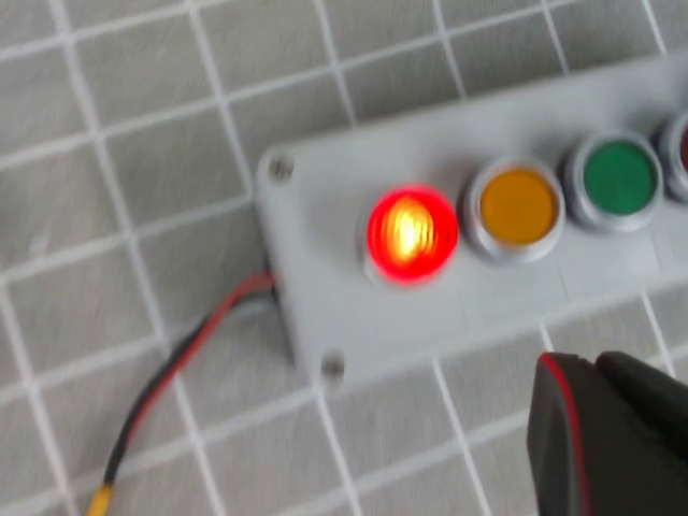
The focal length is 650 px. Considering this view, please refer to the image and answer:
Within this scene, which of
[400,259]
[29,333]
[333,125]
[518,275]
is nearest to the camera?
[400,259]

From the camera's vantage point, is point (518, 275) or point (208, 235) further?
point (208, 235)

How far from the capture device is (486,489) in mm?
253

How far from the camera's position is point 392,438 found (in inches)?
9.80

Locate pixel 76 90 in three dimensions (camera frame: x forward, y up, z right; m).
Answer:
(0.245, 0.066, -0.097)

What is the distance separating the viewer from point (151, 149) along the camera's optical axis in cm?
24.7

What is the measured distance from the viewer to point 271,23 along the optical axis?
0.258 metres

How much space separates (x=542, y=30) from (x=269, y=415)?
0.634 feet

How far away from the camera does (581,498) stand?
2.92 inches

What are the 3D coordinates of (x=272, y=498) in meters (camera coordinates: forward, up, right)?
(0.241, -0.085, -0.024)

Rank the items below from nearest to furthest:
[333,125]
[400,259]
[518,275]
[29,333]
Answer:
[400,259] < [518,275] < [29,333] < [333,125]

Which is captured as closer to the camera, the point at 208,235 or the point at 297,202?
the point at 297,202

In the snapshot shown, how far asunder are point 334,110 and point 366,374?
11.9 centimetres

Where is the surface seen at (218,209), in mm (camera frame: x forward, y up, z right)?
(248, 22, -45)

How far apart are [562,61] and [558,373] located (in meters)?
0.205

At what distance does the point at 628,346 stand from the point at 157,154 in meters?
0.201

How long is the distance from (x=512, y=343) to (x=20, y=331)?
0.184m

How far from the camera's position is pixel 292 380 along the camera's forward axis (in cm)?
24.6

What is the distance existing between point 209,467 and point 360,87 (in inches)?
6.18

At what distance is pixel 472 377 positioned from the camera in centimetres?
25.5

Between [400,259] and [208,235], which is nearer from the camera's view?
[400,259]

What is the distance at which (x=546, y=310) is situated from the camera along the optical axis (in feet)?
0.640

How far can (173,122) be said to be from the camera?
0.249 meters
